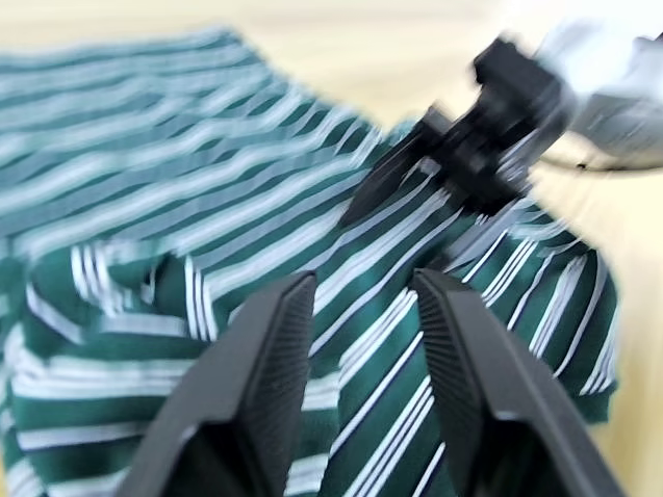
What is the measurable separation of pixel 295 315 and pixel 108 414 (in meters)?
0.118

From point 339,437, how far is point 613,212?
0.368 m

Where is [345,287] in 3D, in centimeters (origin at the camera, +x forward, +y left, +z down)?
(19.6, -0.9, 2.5)

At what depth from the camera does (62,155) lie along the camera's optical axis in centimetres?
20.7

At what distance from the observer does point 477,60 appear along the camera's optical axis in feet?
0.663

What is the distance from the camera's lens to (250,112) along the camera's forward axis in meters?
0.280

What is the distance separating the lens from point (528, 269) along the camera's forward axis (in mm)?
246

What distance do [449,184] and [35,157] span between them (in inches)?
10.56

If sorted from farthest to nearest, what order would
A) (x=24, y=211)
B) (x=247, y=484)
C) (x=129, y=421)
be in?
(x=24, y=211) → (x=129, y=421) → (x=247, y=484)

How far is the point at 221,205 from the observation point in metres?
0.213

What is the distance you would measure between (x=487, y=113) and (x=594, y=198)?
230 millimetres

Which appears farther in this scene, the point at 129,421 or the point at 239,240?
the point at 239,240

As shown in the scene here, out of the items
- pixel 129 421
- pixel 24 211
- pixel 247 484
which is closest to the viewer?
pixel 247 484

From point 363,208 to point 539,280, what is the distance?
0.494 feet

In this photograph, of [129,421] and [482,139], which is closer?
[129,421]

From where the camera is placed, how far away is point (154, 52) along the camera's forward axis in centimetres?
29.7

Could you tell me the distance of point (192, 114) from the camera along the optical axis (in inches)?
10.24

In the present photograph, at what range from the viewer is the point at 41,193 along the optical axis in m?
0.190

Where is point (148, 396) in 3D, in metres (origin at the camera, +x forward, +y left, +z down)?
(0.141, 0.083, 0.068)

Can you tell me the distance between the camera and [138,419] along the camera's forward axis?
0.445ft

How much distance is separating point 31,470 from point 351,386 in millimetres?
138

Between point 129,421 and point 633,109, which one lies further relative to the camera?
point 633,109

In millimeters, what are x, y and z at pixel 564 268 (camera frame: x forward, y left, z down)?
(251, -188, 16)
